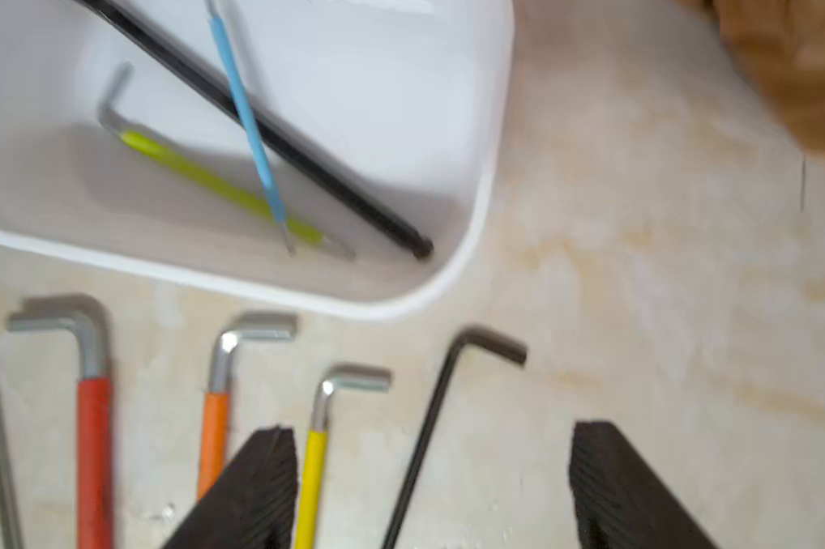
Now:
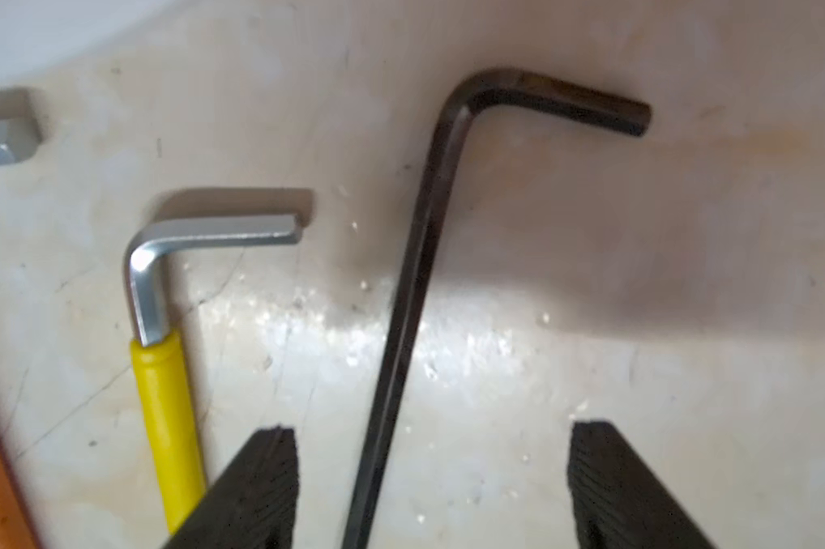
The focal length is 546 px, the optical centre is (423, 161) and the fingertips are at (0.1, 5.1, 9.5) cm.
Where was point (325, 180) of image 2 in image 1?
[400, 367]
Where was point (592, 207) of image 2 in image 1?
[505, 395]
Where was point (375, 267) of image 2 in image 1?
[415, 411]
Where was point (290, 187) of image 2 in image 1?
[386, 367]
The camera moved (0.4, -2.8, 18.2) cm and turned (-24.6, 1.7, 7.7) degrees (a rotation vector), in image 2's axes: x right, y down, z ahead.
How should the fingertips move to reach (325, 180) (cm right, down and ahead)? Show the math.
Match in image 1: (400, 367)
Lens distortion: small, but non-square pixels can throw off triangulation
Estimated depth ≈ 10.9 cm
Right of the camera = (x - centre x) · depth / focal length = (325 - 423) · 10.9 / 546 = -2.0 cm
Down from the camera = (y - centre y) · depth / focal length = (180 - 161) · 10.9 / 546 = 0.4 cm
From the fingertips = (right, down, depth) - fingertips = (-2.0, 0.4, 10.9) - (0.1, 5.1, 9.5) = (-2.1, -4.7, 1.4) cm
If I closed now, would that point be between the fingertips? no
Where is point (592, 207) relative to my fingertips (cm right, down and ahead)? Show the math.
Match in image 1: (505, 395)
Lens distortion: small
Without the rotation = (505, 395) rotated by (24.6, -1.7, -7.7) degrees = (496, 137)
Disparity in x = 496 - 592 = -96 px
Pixels from centre = 496 - 423 = 73 px
Depth = (focal length · move right - pixels from centre · move ahead) / disparity = (546 · 0.4 - 73 · 18.2) / (-96) = (218.4 - 1328.6) / (-96) = -1110.2 / (-96) = 11.6 cm
Right of the camera = (x - centre x) · depth / focal length = (592 - 423) · 11.6 / 546 = 3.6 cm
Down from the camera = (y - centre y) · depth / focal length = (207 - 161) · 11.6 / 546 = 1.0 cm
From the fingertips = (right, down, depth) - fingertips = (3.6, 1.0, 11.6) - (0.1, 5.1, 9.5) = (3.5, -4.1, 2.1) cm
If I closed now, would that point be between the fingertips? no
